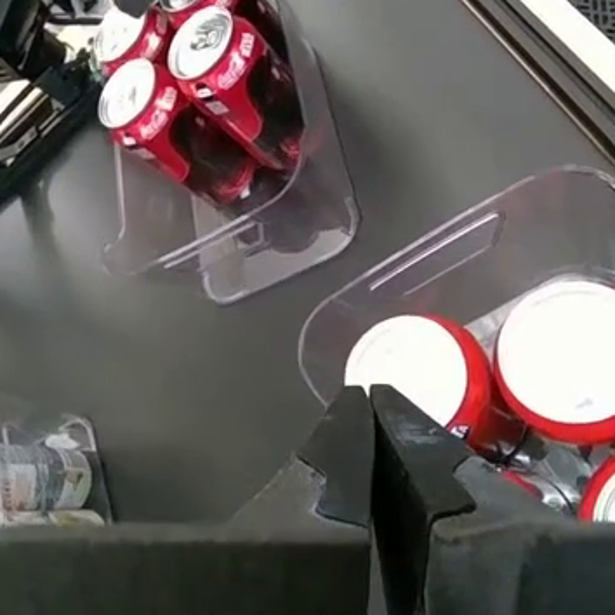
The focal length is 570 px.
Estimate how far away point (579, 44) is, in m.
0.363
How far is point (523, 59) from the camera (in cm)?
39.4
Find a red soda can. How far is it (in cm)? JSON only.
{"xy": [162, 129], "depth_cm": 39.6}
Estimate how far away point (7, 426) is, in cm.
42.2
